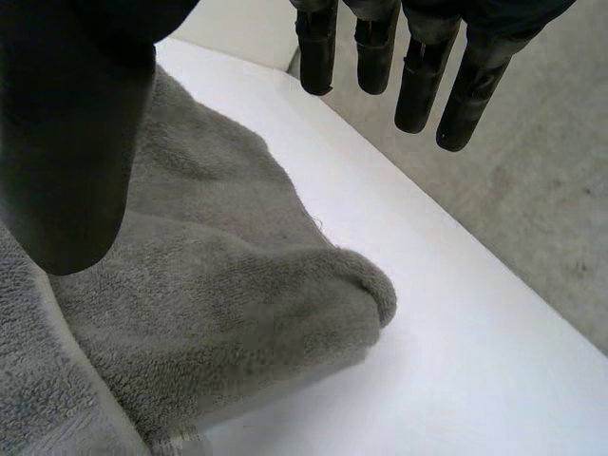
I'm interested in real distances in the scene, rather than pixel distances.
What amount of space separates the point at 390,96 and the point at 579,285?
48.3 centimetres

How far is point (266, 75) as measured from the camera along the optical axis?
0.867m

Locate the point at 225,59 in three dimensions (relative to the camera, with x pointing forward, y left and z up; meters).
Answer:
(0.825, 0.166, 0.366)

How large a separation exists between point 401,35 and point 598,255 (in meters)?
0.531

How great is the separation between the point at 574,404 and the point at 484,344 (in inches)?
4.74

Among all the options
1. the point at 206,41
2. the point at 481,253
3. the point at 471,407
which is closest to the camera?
the point at 471,407

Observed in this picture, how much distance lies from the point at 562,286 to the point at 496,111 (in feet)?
1.007

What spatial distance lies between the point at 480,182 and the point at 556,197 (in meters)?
0.119

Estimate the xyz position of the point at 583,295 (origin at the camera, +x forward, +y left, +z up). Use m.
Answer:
(0.568, -0.434, -0.109)

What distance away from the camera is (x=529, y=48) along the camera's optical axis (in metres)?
0.598

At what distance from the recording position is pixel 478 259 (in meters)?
0.625

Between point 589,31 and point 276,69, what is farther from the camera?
point 276,69

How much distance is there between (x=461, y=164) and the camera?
2.256 feet

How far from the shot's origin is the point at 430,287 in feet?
1.713

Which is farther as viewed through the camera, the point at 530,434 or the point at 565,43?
the point at 565,43

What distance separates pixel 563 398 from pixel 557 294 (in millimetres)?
199

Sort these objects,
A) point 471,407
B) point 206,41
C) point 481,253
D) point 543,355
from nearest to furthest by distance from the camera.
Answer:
1. point 471,407
2. point 543,355
3. point 481,253
4. point 206,41

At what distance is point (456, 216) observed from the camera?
2.292ft

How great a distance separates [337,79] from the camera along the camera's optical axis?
877 mm

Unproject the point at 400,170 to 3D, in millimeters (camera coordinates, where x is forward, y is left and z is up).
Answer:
(774, -206, 112)

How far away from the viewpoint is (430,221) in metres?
0.660

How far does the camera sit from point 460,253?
0.619 meters

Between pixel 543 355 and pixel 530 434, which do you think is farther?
pixel 543 355
